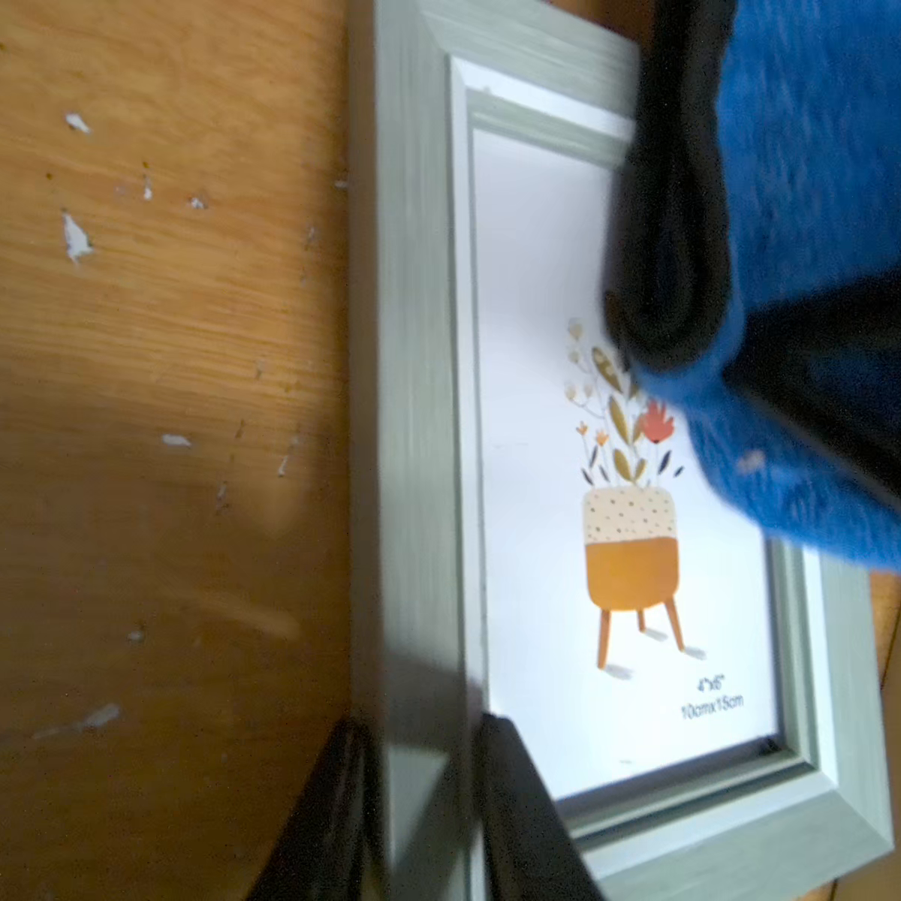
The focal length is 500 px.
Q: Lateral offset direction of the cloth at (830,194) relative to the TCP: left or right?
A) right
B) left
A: A
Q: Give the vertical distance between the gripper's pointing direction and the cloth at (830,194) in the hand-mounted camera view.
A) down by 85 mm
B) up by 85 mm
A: B
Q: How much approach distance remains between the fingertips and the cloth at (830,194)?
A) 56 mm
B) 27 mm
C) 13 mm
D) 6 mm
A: A
